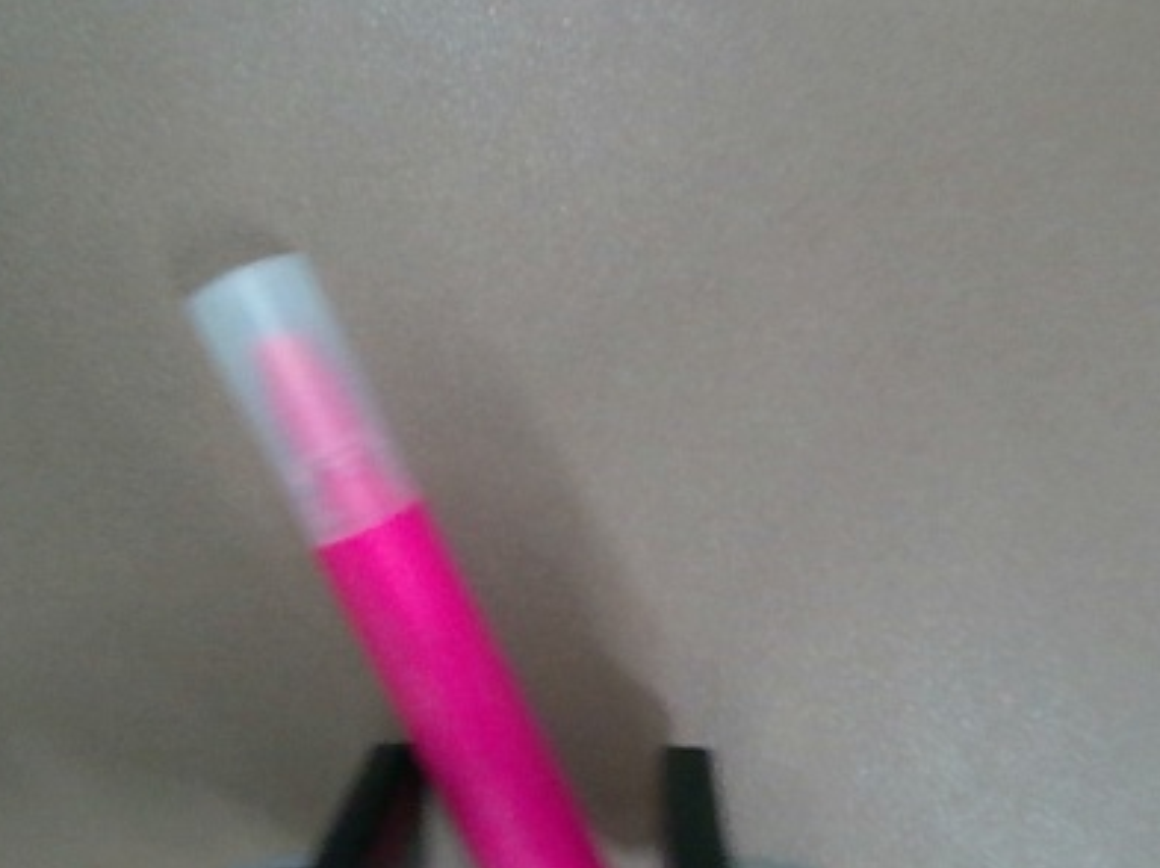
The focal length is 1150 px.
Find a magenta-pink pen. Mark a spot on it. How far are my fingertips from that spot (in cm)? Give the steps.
Where the fingertips would meet: at (552, 839), depth ≈ 16.4 cm
Magenta-pink pen: at (270, 329), depth ≈ 14.8 cm
Ahead = object depth - fingertip depth = 14.8 - 16.4 = -1.6 cm
Right of the fingertips ≈ -3.6 cm
Down from the fingertips ≈ -7.2 cm
Total distance = sqrt(ahead^2 + right^2 + down^2) = sqrt((-1.6)^2 + (-3.6)^2 + (-7.2)^2) = 8.2 cm
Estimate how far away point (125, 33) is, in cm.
14.7
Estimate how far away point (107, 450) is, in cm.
14.9
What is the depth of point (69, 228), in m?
0.147
